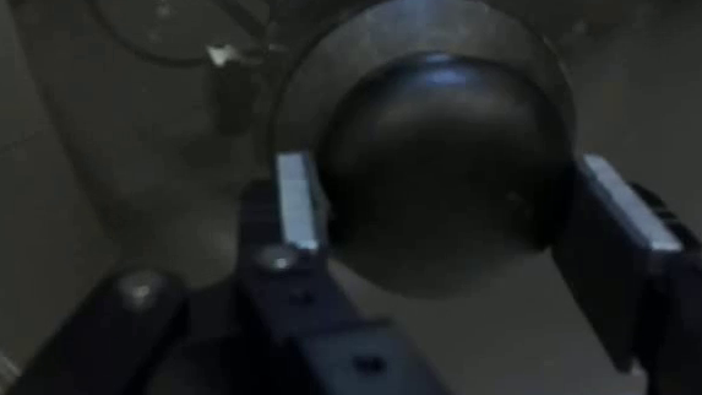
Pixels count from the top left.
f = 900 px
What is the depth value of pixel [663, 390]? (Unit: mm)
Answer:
about 134 mm
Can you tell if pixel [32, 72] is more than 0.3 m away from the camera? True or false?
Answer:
false
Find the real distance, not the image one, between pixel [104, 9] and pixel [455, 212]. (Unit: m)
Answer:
about 0.088 m
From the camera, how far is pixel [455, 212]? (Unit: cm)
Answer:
about 16.0 cm
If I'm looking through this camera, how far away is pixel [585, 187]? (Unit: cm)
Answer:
about 16.2 cm
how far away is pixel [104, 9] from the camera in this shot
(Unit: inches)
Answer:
about 7.4 in
